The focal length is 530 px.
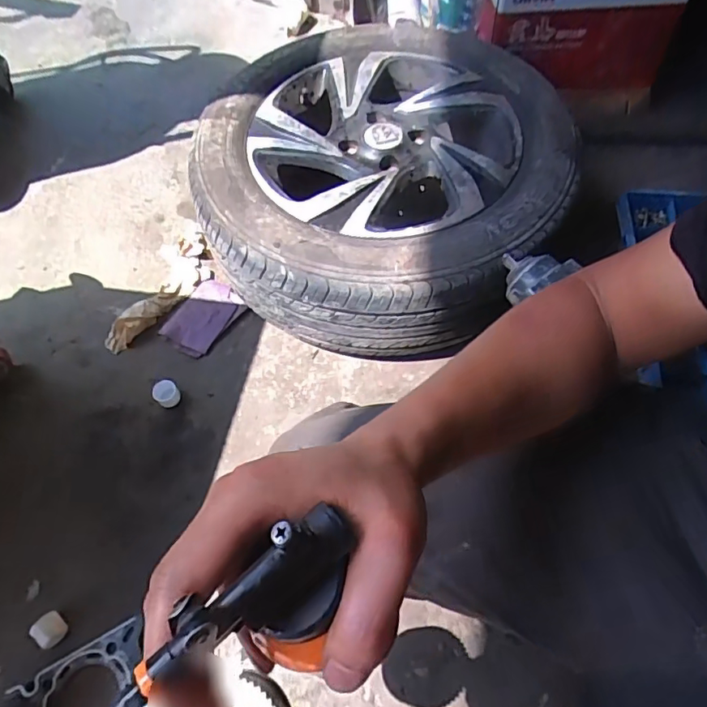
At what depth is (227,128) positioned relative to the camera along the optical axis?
33.00 inches

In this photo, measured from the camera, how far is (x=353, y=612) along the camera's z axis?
18.8 centimetres

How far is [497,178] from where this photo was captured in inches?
32.31

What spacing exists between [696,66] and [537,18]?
366 mm

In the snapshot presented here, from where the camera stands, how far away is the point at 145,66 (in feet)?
4.744

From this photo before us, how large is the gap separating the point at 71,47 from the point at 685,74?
141.5cm

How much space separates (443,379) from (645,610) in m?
0.214

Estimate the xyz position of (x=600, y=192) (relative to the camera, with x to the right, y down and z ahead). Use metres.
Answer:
(0.512, -0.333, 1.096)

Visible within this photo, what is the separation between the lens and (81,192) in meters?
1.108

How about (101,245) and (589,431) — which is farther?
(101,245)

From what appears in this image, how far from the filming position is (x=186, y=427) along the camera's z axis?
0.829m

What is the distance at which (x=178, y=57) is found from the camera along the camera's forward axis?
1.458m

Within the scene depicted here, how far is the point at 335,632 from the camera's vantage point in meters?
0.192

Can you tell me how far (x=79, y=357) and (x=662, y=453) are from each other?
0.870m

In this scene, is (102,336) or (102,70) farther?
(102,70)

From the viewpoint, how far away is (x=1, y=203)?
1.163 metres

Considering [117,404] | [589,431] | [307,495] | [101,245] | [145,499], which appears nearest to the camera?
[307,495]

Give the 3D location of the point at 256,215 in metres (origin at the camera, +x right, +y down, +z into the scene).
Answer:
(-0.140, -0.200, 0.765)

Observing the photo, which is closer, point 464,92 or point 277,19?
point 464,92

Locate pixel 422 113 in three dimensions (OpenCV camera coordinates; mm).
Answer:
(118, -409, 901)

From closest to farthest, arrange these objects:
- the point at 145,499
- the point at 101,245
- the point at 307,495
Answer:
1. the point at 307,495
2. the point at 145,499
3. the point at 101,245

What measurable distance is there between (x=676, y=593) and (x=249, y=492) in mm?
323

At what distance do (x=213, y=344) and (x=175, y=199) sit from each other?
1.243 feet
